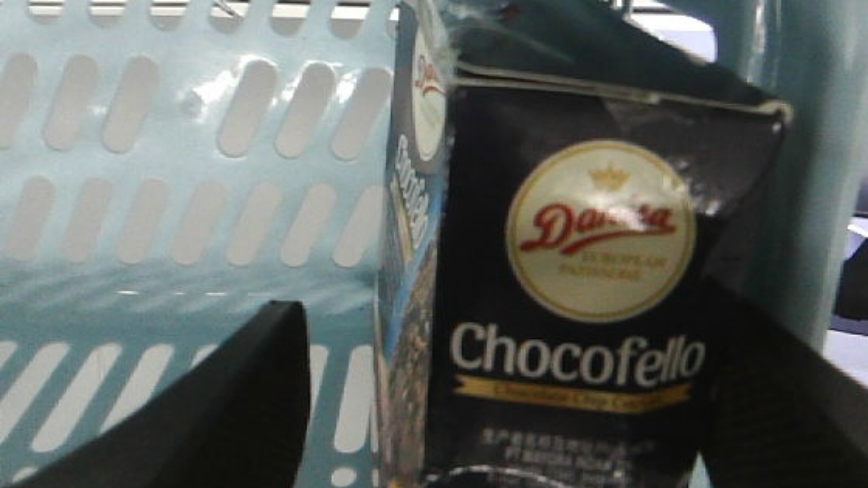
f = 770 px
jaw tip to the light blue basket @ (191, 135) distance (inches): 6.5
